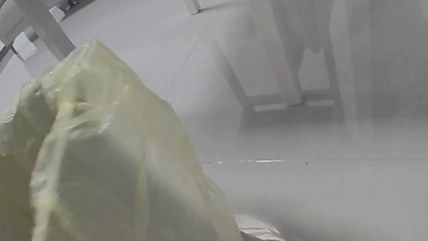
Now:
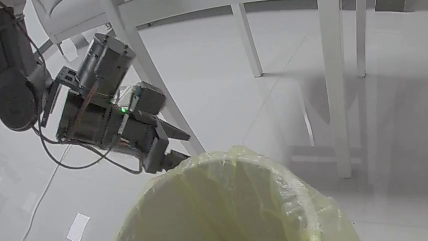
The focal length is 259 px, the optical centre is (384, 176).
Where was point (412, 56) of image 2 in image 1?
out of view
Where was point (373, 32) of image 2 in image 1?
out of view
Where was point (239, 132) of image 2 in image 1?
[170, 76]
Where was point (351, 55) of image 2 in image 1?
out of view
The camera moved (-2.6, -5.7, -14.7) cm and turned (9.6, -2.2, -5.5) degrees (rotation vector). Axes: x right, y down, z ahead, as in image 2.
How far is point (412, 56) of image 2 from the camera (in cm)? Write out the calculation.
In image 1: out of view, so can't triangulate
Depth: about 83.5 cm
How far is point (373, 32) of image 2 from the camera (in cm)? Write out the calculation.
In image 1: out of view, so can't triangulate
Depth: about 93.3 cm
